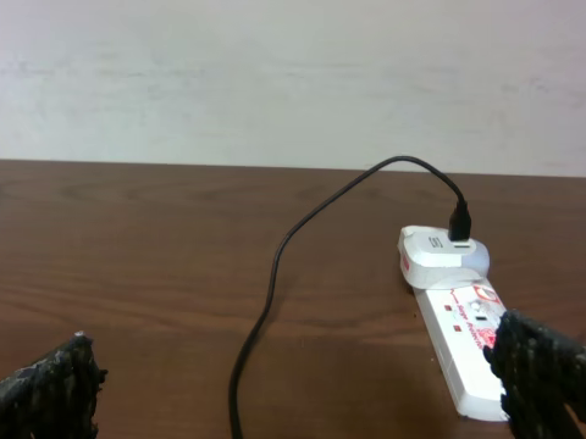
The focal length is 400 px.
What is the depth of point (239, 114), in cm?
58.5
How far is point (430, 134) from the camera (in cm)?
58.1
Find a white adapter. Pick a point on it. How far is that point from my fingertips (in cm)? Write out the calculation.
Where the fingertips would meet: pixel (280, 363), depth ~ 9.5 cm
White adapter: pixel (446, 266), depth ~ 32.2 cm
Ahead = object depth - fingertip depth = 32.2 - 9.5 = 22.7 cm
Right of the fingertips ~ 13.5 cm
Down from the fingertips ~ 0.5 cm
Straight-line distance = sqrt(ahead**2 + right**2 + down**2) = sqrt(22.7**2 + 13.5**2 + 0.5**2) = 26.4 cm
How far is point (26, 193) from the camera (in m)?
0.546
